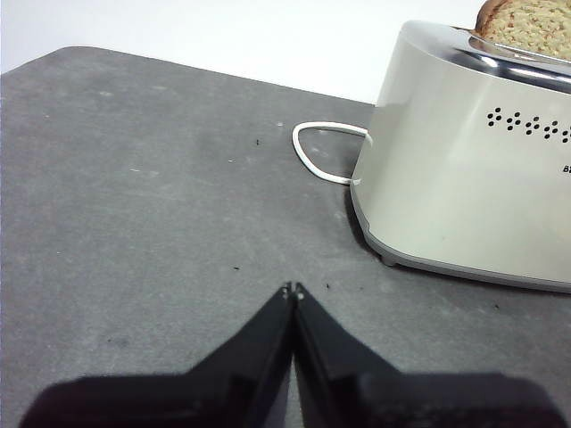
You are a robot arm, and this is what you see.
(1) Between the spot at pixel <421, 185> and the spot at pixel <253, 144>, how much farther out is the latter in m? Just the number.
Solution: 0.208
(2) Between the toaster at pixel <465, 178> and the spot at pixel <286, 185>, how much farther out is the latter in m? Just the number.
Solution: 0.147
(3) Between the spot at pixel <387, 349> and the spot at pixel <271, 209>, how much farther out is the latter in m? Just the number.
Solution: 0.117
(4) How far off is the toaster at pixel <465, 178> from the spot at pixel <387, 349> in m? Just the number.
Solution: 0.133
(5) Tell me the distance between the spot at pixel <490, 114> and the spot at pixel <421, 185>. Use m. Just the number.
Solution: 0.067
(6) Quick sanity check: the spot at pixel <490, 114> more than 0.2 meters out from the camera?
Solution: yes
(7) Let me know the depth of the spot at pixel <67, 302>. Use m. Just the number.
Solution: 0.259
